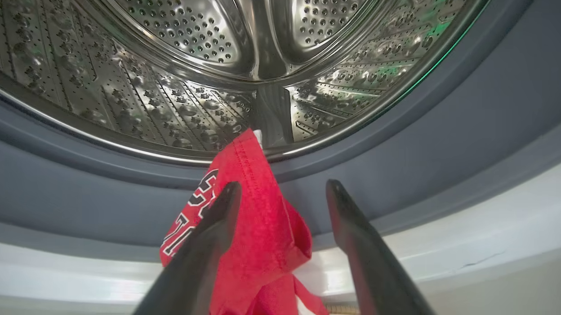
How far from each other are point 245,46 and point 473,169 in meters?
0.424

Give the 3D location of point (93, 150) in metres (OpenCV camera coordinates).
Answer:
(-0.152, -0.005, 0.176)

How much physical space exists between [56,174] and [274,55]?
388mm

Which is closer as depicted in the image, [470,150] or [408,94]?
[470,150]

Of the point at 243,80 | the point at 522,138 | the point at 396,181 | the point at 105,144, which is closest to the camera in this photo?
the point at 522,138

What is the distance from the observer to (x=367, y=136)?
0.519ft

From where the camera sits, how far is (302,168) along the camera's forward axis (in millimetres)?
184

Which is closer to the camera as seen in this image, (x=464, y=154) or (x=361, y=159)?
(x=464, y=154)

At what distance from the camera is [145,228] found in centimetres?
15.4

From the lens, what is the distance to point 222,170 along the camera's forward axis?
158 millimetres

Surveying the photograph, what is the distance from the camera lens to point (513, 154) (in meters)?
0.086

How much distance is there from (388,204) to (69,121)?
24.5 centimetres

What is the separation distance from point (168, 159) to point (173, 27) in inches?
12.30

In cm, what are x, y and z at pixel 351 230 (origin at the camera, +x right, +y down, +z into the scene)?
(2.6, 2.6, 7.7)

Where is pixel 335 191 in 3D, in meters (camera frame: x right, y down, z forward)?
(0.024, 0.015, 0.095)

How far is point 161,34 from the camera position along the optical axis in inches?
15.56

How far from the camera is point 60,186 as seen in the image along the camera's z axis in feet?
0.474

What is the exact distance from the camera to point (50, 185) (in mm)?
141

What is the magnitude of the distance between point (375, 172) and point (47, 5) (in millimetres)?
456

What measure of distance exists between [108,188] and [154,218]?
1.67 inches

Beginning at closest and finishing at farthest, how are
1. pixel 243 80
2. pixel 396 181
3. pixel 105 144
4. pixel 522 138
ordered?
pixel 522 138, pixel 396 181, pixel 105 144, pixel 243 80

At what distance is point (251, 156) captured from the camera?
0.522ft
